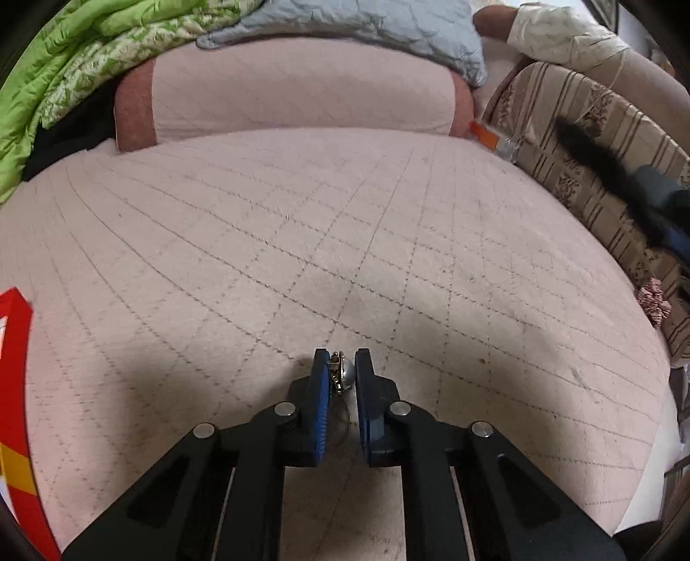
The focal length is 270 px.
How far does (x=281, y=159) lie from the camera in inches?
11.18

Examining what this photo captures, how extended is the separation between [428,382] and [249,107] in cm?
47.7

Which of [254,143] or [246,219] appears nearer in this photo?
[246,219]

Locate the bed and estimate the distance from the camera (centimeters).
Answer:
(388, 242), 21.3 centimeters

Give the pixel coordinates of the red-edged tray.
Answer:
(17, 345)

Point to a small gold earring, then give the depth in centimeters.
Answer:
(339,376), 12.2 centimeters

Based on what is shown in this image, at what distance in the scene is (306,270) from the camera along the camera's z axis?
17.9 centimetres

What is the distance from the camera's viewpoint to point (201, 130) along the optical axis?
0.35m

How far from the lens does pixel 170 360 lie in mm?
120

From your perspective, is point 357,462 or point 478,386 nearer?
point 357,462

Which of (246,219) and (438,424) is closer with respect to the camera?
(438,424)

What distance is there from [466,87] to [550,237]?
48.7 cm

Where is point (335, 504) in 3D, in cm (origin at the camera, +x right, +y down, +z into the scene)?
(-0.4, 9.7, 9.1)

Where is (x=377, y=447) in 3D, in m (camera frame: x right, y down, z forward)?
(0.010, 0.045, 0.066)

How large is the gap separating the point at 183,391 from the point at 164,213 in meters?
0.17

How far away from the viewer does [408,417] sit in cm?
7.3

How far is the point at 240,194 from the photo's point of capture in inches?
8.86

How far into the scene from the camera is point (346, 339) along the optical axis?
0.493 ft

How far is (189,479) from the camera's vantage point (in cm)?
4.4

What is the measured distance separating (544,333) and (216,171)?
362 mm
